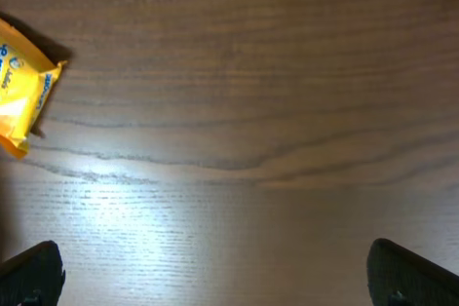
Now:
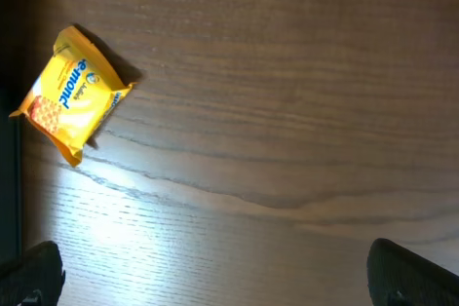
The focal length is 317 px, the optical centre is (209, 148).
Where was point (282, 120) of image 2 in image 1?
[224, 78]
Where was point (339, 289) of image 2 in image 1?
[313, 242]
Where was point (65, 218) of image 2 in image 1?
[29, 213]
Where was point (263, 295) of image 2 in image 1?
[239, 259]
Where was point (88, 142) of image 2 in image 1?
[32, 132]
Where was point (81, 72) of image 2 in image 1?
[3, 58]
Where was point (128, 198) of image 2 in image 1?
[86, 183]
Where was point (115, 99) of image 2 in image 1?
[47, 82]
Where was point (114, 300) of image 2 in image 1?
[95, 286]
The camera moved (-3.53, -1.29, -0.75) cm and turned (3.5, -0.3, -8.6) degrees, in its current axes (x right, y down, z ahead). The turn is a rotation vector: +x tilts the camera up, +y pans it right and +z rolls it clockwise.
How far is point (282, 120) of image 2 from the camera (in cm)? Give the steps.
Same point in image 1: (224, 78)
Lens distortion: small
With the camera's turn undone = (224, 78) rotated by (-3.5, 0.3, 8.6) degrees = (234, 101)
Parallax in x = 234 - 282 = -48 px
Pixels from centre = 234 - 209 = 25 px
Depth = (focal length * move right - pixels from centre * move ahead) / parallax = (317 * (-3.53) - 25 * (-0.75)) / (-48) = (-1119.01 - (-18.75)) / (-48) = -1100.26 / (-48) = 22.9 cm
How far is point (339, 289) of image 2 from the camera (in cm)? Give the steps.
Same point in image 1: (313, 242)
Lens distortion: small
With the camera's turn undone = (313, 242) rotated by (-3.5, 0.3, 8.6) degrees = (300, 279)
Parallax in x = 300 - 339 = -39 px
Pixels from centre = 300 - 209 = 91 px
Depth = (focal length * move right - pixels from centre * move ahead) / parallax = (317 * (-3.53) - 91 * (-0.75)) / (-39) = (-1119.01 - (-68.25)) / (-39) = -1050.76 / (-39) = 26.9 cm
